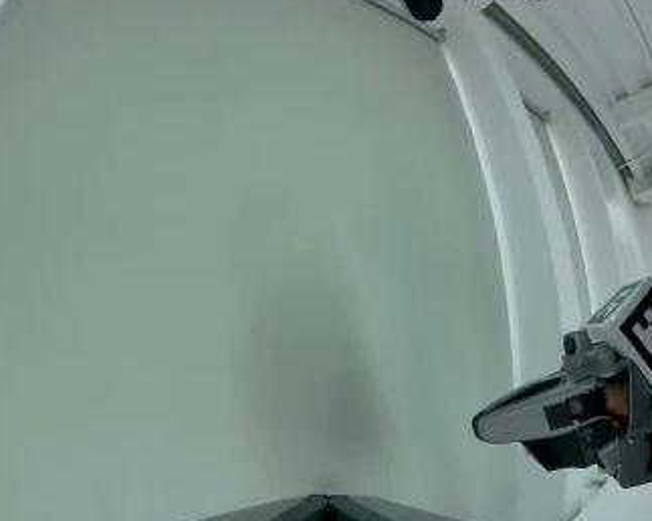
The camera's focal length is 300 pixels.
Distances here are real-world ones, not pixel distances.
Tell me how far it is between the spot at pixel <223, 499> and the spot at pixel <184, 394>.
195 mm.
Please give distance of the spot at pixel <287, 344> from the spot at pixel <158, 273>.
254 mm.
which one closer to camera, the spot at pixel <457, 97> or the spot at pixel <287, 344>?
The spot at pixel <287, 344>.
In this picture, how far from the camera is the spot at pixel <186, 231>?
511 mm.
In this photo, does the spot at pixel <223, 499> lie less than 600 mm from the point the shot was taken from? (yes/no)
Yes.
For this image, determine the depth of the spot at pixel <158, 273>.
465 mm.
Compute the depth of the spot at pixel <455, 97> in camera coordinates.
1179 mm.
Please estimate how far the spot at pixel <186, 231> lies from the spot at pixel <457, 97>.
1193 mm.
